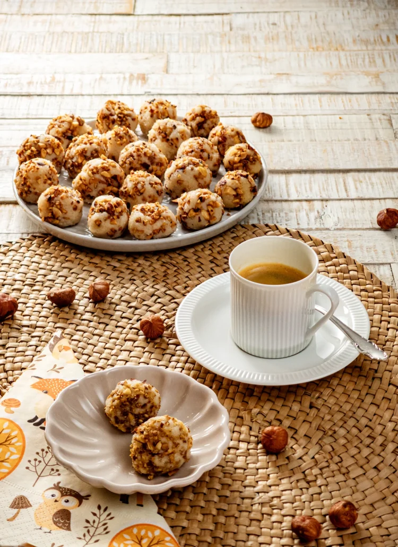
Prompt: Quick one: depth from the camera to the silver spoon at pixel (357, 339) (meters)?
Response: It's about 0.699 meters away.

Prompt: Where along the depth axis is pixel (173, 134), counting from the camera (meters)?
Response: Roughly 0.939 meters from the viewpoint.

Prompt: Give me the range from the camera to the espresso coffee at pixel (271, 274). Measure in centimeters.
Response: The espresso coffee at pixel (271, 274) sits about 71.3 centimeters away.

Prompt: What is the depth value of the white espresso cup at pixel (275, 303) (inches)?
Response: 26.8 inches from the camera.

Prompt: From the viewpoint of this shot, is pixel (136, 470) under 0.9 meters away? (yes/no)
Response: yes

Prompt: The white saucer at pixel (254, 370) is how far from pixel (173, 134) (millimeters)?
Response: It's about 322 millimeters.

